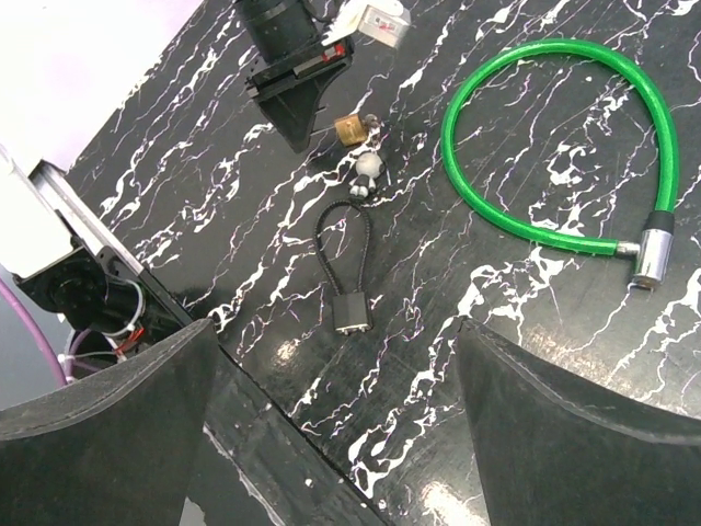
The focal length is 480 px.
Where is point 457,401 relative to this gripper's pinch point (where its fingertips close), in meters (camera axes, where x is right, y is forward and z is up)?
(0.091, 0.236, -0.092)

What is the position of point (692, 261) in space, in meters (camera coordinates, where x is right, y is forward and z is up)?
(0.258, 0.359, 0.001)

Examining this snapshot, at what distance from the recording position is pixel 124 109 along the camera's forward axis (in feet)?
2.207

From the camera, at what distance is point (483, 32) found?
49.6 cm

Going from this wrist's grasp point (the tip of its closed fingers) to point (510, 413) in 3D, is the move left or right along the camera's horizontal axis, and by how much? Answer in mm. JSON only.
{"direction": "right", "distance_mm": 39}

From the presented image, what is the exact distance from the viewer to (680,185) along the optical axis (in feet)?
1.248

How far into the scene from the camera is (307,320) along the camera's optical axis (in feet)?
1.498

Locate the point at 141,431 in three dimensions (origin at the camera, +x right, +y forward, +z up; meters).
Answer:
(-0.041, 0.091, -0.033)

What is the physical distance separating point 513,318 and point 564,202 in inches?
4.35

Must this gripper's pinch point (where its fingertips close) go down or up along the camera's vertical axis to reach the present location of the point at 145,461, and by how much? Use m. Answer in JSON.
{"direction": "down", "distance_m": 0.019}

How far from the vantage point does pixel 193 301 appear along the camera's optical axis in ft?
1.682

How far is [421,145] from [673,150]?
0.212m

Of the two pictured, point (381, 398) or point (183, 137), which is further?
point (183, 137)

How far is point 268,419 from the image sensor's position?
438mm

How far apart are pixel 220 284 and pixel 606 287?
36.5cm

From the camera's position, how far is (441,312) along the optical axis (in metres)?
0.414

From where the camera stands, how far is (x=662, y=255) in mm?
351

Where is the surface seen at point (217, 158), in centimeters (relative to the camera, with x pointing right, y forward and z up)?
(-16.1, 57.2, 12.6)

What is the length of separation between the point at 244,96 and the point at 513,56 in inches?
12.46

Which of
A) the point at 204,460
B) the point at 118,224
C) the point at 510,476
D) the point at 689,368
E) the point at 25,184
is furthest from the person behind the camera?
the point at 118,224

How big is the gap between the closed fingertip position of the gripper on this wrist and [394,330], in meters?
0.280

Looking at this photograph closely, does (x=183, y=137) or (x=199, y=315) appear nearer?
(x=199, y=315)

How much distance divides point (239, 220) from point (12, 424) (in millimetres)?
473

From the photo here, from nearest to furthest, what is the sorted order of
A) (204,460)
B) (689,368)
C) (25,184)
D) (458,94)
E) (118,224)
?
(689,368) < (25,184) < (204,460) < (458,94) < (118,224)

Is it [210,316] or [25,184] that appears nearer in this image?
[25,184]

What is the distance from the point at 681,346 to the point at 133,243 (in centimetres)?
56.3

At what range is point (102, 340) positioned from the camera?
534 mm
